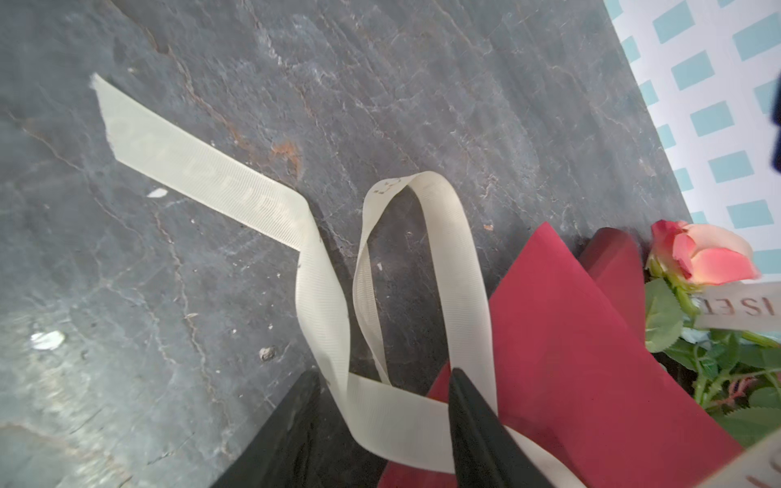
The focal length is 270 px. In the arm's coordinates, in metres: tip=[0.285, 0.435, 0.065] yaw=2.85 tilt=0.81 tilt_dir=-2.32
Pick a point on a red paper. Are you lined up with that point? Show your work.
Red paper: at (590, 397)
Spot straight below the gripper: (345, 367)
Offset right in the image ≈ 0.135 m
Offset up in the image ≈ -0.023 m
Image right, in the arm's axes = (cos(yaw), sin(yaw)) = (cos(2.85), sin(2.85)) = (-0.958, 0.287)
Image up, in the arm's axes = (-sin(yaw), cos(yaw)) = (-0.287, -0.958)
Move = offset right × image right + offset up × image up = 0.135 × (-0.958, 0.287) + (-0.023) × (-0.287, -0.958) = (-0.123, 0.061) m
New position = tip + move = (0.285, 0.435) + (-0.123, 0.061) = (0.162, 0.496) m
Length of the move = √((-0.123)² + 0.061²) = 0.137 m
Lined up (within 0.02 m)? 0.137 ≥ 0.02, so no
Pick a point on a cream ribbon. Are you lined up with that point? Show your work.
Cream ribbon: at (139, 143)
Spot straight below the gripper: (345, 367)
Offset right in the image ≈ -0.093 m
Offset up in the image ≈ 0.090 m
Image right, in the arm's axes = (cos(yaw), sin(yaw)) = (cos(2.85), sin(2.85)) = (-0.958, 0.287)
Image up, in the arm's axes = (-sin(yaw), cos(yaw)) = (-0.287, -0.958)
Move = offset right × image right + offset up × image up = -0.093 × (-0.958, 0.287) + 0.090 × (-0.287, -0.958) = (0.063, -0.113) m
New position = tip + move = (0.285, 0.435) + (0.063, -0.113) = (0.348, 0.322) m
Length of the move = √(0.063² + (-0.113)²) = 0.129 m
Lined up (within 0.02 m)? 0.129 ≥ 0.02, so no
